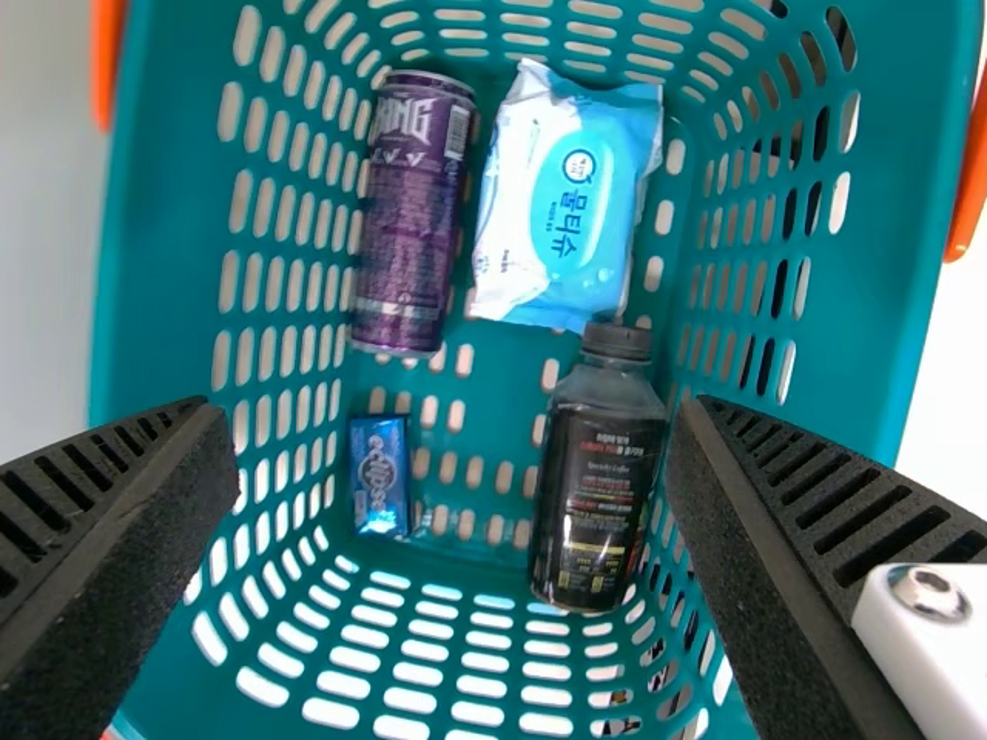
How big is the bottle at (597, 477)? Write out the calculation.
True span ≈ 15.9 cm
Opposite edges: (576, 609), (623, 328)
Apparent span = √((623 - 576)² + (609 - 328)²) = 285 px
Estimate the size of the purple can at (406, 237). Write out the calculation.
True span ≈ 15.1 cm
Opposite edges: (391, 352), (429, 73)
Apparent span = √((429 - 391)² + (352 - 73)²) = 282 px
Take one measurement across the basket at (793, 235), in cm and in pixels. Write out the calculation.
True span ≈ 25.5 cm
Opposite edges: (93, 370), (915, 370)
Apparent span = 915 - 93 = 822 px
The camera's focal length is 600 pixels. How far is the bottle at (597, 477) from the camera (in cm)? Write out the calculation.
Depth = focal length × true span / apparent span = 600 × 15.9 / 285 = 33.5 cm
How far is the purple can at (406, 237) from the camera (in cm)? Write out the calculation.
Depth = focal length × true span / apparent span = 600 × 15.1 / 282 = 32.1 cm
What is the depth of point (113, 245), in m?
0.186
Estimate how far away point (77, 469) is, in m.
0.089
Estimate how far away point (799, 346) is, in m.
0.232
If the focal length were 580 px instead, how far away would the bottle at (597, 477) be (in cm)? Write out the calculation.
Depth = focal length × true span / apparent span = 580 × 15.9 / 285 = 32.4 cm
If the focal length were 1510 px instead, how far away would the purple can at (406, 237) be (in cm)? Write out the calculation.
Depth = focal length × true span / apparent span = 1510 × 15.1 / 282 = 80.9 cm
